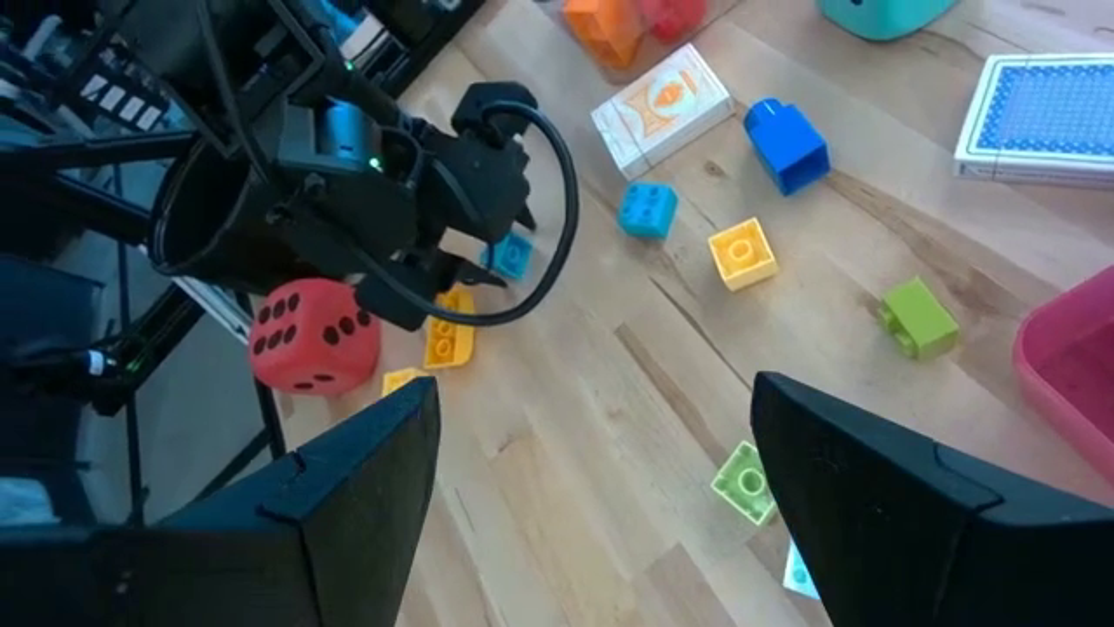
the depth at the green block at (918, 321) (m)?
Looking through the camera, the green block at (918, 321) is about 0.276 meters away.
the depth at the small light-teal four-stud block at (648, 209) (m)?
Looking through the camera, the small light-teal four-stud block at (648, 209) is about 0.389 meters away.
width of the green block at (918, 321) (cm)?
The breadth of the green block at (918, 321) is about 2.5 centimeters.
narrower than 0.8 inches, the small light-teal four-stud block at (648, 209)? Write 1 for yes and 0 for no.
0
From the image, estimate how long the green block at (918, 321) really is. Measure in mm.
From one end to the other, the green block at (918, 321) is roughly 41 millimeters.
